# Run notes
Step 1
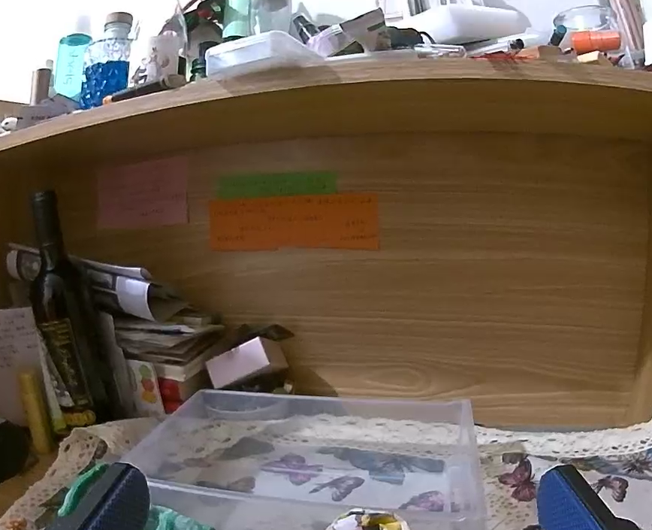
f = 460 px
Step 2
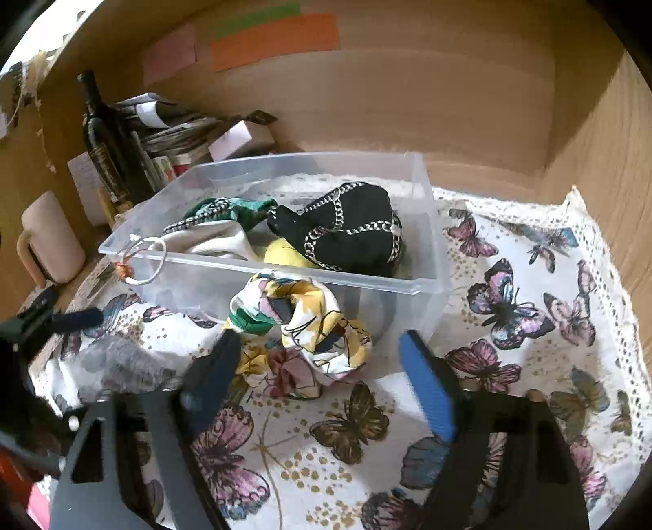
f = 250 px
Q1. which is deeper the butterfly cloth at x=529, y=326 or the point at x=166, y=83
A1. point at x=166, y=83

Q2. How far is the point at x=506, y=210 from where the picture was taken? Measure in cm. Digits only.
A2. 23.2

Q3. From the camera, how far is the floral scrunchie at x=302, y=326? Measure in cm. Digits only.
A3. 9.7

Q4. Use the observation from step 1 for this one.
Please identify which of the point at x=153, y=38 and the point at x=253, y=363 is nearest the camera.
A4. point at x=153, y=38

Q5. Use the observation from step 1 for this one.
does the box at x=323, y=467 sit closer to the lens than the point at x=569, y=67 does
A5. Nope.

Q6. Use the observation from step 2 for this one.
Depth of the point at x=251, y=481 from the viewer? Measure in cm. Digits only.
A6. 9.8

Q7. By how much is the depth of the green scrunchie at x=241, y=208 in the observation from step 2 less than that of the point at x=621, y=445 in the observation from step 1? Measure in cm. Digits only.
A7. 16.5

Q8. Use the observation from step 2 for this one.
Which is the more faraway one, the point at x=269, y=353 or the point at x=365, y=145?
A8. point at x=365, y=145

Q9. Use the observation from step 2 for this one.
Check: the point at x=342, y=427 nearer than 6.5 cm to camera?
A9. Nope.

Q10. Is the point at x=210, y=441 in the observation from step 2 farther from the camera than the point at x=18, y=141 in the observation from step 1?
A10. Nope.

